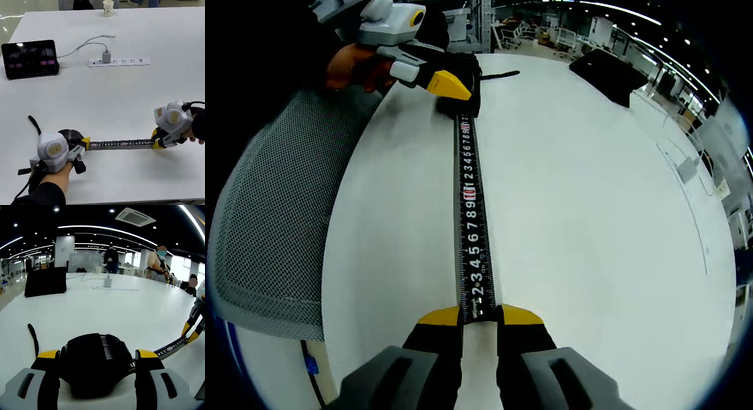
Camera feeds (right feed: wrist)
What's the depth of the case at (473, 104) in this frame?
201 mm.
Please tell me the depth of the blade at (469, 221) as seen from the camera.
134 mm.
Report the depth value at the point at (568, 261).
140 mm.
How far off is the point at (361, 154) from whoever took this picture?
200 mm.
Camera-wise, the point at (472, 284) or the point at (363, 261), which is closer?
The point at (472, 284).
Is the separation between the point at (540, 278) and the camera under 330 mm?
Yes.
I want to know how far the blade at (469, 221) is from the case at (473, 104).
163 mm.
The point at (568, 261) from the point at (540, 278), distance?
30 mm.
